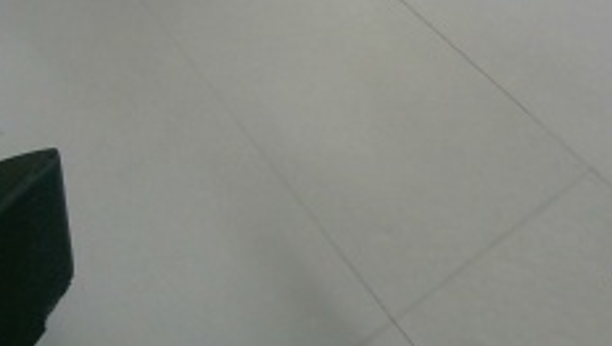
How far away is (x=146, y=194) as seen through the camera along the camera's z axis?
0.703 feet

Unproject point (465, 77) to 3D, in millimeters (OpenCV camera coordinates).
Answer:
(64, -39, 232)

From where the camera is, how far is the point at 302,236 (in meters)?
0.20

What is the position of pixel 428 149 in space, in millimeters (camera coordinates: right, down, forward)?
(46, -9, 218)

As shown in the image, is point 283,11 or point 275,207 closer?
point 275,207

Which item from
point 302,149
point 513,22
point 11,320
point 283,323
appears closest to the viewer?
point 11,320

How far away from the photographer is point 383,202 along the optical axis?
0.687 feet

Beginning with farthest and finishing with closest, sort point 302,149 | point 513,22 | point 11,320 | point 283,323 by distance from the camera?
1. point 513,22
2. point 302,149
3. point 283,323
4. point 11,320

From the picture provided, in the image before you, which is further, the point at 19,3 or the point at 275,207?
the point at 19,3

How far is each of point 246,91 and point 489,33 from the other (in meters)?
0.11

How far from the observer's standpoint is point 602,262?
196 mm

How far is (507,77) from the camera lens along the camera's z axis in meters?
0.23

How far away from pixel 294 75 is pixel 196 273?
90mm

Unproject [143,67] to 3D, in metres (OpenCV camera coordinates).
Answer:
(-0.069, -0.045, 0.241)

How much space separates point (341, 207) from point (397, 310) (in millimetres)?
41

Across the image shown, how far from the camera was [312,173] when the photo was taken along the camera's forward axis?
0.708ft

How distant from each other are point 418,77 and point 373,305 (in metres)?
0.10

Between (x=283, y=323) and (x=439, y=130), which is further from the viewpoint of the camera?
(x=439, y=130)

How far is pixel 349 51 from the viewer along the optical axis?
0.24 metres

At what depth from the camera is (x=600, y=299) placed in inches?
7.51

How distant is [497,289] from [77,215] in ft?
0.49

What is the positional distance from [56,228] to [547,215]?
170 mm

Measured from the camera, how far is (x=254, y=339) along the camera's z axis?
0.19 meters
